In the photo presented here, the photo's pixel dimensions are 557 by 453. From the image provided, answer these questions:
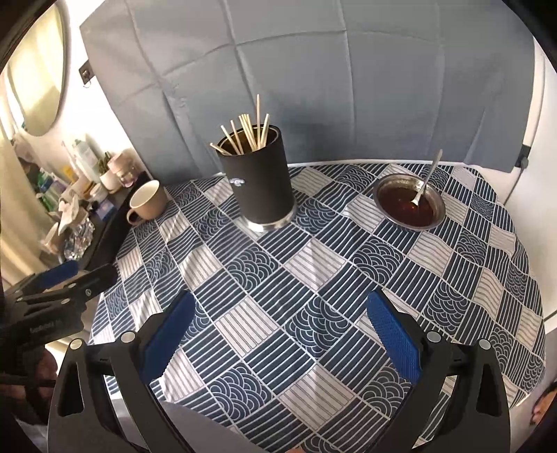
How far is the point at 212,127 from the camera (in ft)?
1.426

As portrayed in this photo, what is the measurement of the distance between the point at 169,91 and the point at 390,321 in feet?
1.754

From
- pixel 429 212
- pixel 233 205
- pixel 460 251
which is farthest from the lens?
pixel 233 205

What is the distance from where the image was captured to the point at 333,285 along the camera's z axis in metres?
0.309

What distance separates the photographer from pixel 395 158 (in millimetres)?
448

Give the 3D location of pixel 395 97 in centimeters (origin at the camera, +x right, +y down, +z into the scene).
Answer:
(24.2, -27.5, 32.5)

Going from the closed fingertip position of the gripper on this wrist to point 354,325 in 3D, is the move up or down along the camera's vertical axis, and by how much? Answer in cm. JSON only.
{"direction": "down", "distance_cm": 9.5}

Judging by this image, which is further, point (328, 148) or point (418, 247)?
point (328, 148)

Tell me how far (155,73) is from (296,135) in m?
0.359

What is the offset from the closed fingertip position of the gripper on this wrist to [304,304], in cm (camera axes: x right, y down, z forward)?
(3.8, 7.0, 17.1)

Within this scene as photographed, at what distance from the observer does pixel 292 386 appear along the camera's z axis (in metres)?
0.227

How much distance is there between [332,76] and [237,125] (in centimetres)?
23.0

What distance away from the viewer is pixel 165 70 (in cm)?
31.4

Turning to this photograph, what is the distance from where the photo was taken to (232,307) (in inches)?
12.44

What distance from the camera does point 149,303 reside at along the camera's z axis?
34.2cm

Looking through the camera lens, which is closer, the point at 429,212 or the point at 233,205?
the point at 429,212

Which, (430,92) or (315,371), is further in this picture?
(430,92)

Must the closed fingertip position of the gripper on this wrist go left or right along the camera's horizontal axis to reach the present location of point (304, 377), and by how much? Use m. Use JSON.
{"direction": "right", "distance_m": 0.034}

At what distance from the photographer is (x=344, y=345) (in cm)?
25.0

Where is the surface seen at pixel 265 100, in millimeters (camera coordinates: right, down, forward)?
(-24, -265, 377)

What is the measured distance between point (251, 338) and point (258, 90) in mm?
443

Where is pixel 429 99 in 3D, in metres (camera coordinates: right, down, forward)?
(0.324, -0.281, 0.304)

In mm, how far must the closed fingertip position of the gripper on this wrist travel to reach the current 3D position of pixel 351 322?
195

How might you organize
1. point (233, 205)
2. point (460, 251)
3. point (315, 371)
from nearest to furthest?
point (315, 371)
point (460, 251)
point (233, 205)

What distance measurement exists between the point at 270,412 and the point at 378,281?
247 millimetres

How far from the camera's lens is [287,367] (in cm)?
24.6

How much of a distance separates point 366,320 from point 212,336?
9.05 inches
